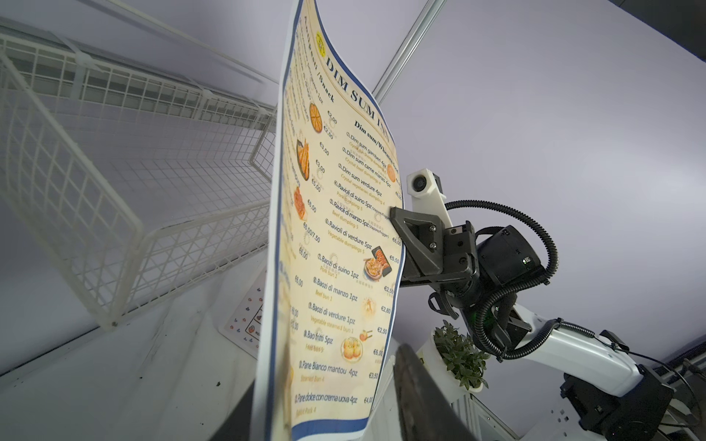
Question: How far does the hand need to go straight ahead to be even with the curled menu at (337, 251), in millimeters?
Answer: Only counting the approach direction, the curled menu at (337, 251) is forward of the fingertip plane by 98 mm.

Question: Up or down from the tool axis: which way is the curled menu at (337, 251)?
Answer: To aim directly at the curled menu at (337, 251), the end effector must shift, in its own frame, down.

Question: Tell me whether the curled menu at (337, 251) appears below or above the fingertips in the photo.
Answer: The curled menu at (337, 251) appears above the fingertips in the photo.

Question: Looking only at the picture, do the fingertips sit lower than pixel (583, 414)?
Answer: No.

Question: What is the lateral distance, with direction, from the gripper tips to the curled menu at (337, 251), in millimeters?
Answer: I need to move sideways to line up with the curled menu at (337, 251), and the move is 8 mm left.

